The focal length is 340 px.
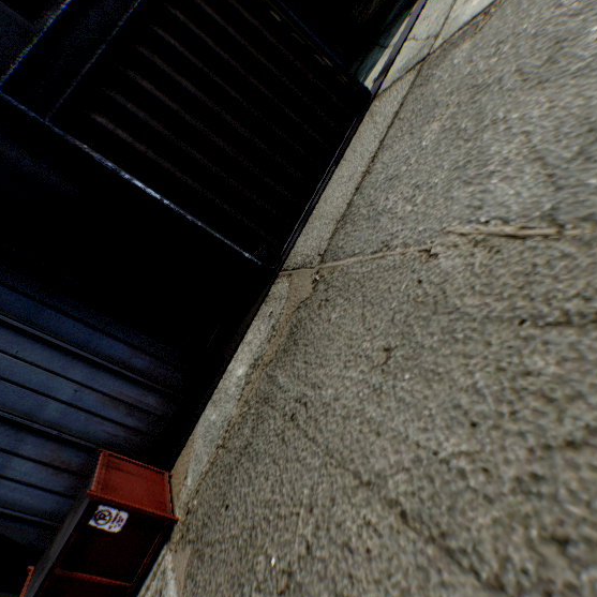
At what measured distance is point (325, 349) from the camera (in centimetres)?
384

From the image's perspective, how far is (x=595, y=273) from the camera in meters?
2.00

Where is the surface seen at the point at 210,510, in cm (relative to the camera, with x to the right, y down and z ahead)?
(-105, 253, 401)

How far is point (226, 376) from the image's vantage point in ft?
19.6

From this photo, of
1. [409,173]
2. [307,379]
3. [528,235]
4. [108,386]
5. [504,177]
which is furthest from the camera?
[108,386]

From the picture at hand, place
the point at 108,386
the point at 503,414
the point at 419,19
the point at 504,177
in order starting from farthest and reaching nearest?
the point at 419,19, the point at 108,386, the point at 504,177, the point at 503,414

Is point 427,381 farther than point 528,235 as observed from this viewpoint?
No

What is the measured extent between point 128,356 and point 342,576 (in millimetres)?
4885

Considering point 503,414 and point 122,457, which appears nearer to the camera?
point 503,414

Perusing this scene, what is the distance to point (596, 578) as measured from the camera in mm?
1381

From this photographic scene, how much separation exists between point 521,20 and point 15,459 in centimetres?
911

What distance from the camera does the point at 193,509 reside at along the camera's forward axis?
4376mm

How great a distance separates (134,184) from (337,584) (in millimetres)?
5984

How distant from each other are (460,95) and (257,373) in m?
4.52

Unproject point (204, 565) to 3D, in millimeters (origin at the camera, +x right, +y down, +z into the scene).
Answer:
(-996, 2809, 3532)

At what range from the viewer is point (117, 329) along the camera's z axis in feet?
18.8

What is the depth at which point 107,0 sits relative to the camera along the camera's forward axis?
5.51m

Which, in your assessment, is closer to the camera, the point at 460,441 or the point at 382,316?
the point at 460,441

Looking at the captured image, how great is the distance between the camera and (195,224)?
615 centimetres

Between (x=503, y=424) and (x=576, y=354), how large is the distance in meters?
0.53

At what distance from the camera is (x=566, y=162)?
2805 mm

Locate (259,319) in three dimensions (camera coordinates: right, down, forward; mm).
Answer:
(-703, 391, 6131)

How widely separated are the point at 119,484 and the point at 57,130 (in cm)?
534
